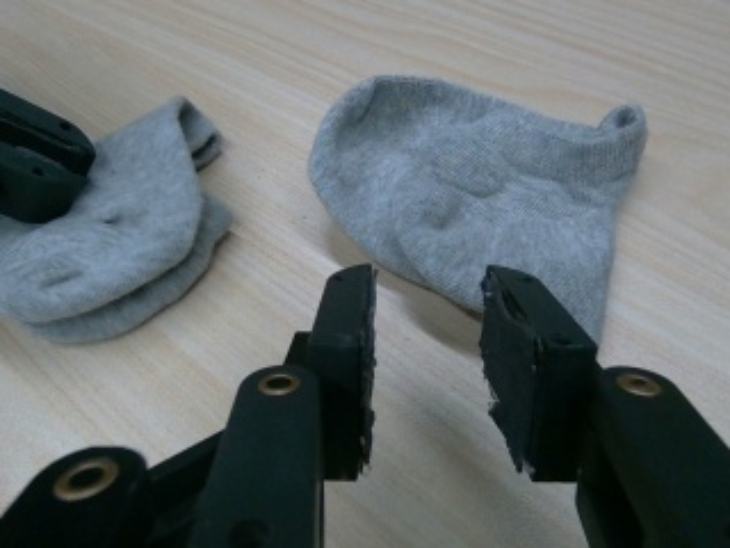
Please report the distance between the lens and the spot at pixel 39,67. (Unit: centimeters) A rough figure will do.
Approx. 22 centimeters
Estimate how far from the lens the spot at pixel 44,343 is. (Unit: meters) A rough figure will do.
Approx. 0.15 meters
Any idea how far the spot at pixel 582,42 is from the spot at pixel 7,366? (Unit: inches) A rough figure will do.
Approx. 9 inches
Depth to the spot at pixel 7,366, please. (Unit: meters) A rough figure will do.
Approx. 0.15 meters
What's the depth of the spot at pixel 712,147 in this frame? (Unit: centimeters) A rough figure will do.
Approx. 17 centimeters
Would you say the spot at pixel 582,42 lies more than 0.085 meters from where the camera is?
Yes
